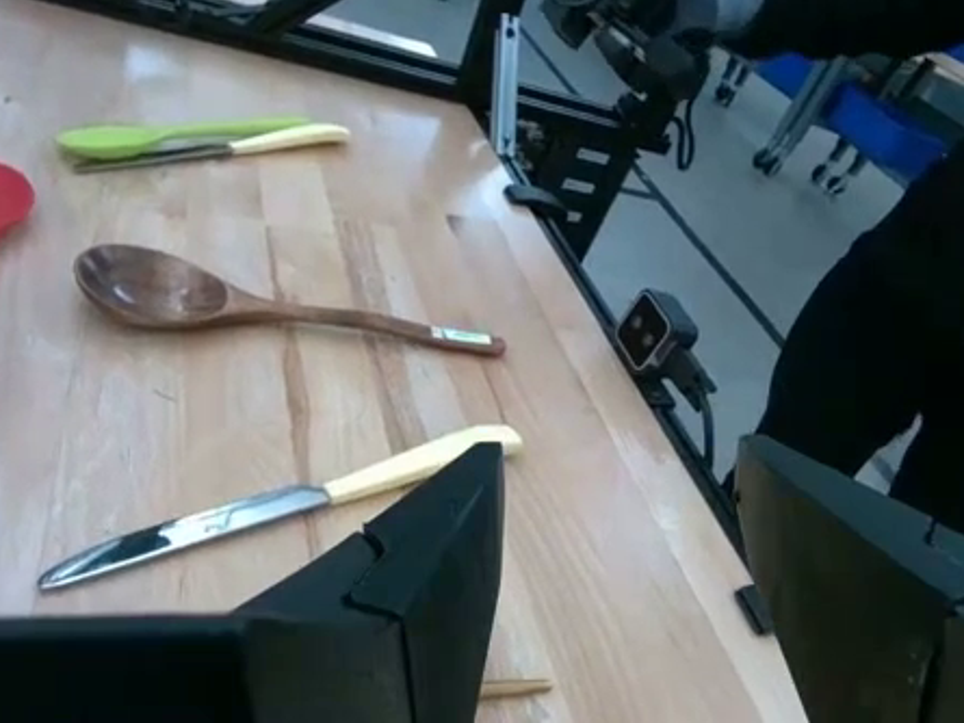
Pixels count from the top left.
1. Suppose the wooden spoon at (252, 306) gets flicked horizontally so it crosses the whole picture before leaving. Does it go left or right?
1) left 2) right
2
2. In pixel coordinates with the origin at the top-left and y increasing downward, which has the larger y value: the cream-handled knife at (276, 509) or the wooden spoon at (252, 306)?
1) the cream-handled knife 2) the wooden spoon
1
